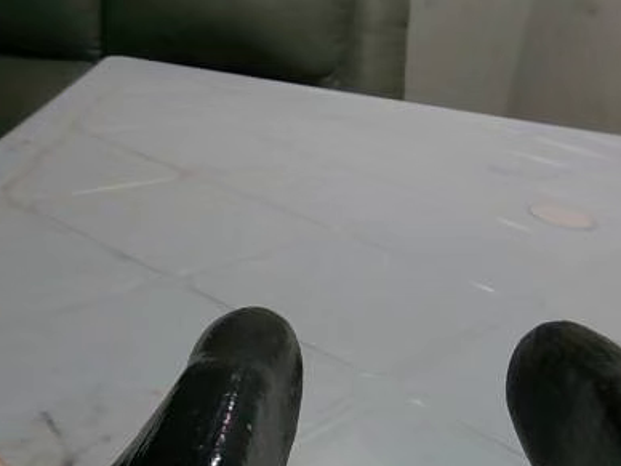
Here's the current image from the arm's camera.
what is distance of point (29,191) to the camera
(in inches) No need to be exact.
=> 15
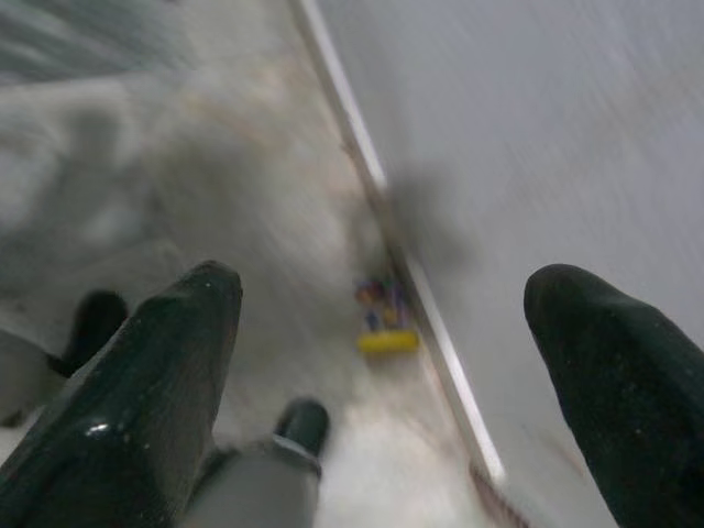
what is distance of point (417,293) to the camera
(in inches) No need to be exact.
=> 23
